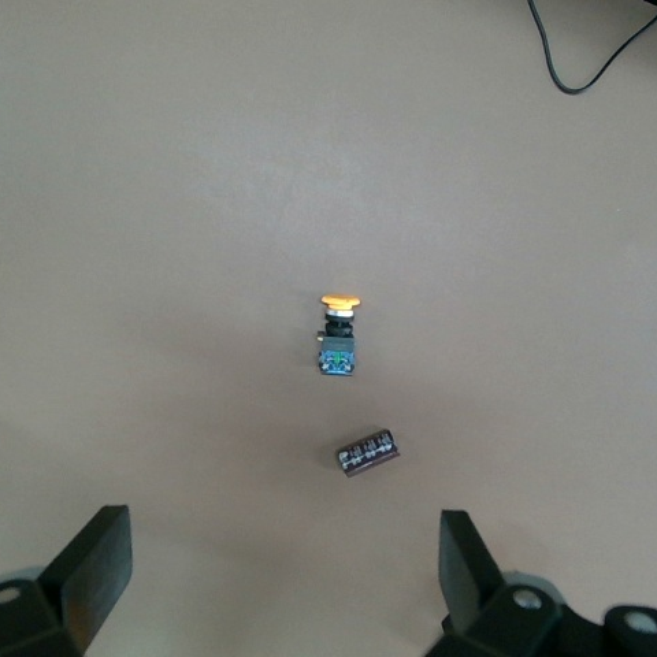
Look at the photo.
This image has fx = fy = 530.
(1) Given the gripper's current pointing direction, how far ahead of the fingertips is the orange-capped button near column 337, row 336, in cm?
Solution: 37.5cm in the pointing direction.
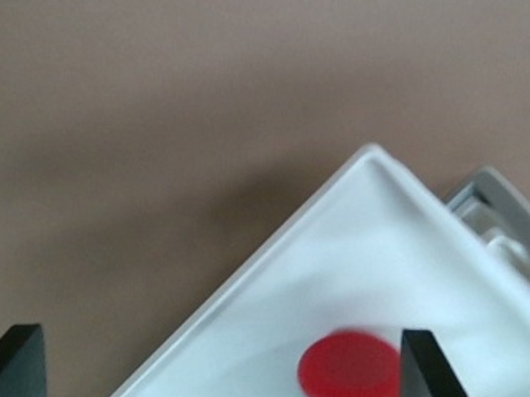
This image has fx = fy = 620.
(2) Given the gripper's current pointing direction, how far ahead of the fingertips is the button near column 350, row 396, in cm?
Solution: 6.0cm in the pointing direction.
